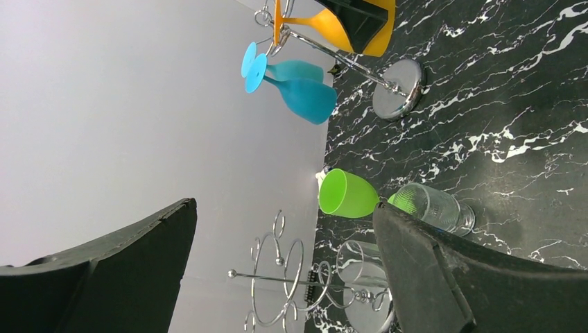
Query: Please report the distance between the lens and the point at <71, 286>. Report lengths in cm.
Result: Approximately 6.4 cm.
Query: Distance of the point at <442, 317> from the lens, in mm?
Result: Depth: 84 mm.
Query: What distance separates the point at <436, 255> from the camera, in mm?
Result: It's about 87 mm away.
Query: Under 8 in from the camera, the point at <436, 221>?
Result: No.
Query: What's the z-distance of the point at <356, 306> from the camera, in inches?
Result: The point at <356, 306> sits about 24.0 in away.
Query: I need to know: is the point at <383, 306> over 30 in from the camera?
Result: No.
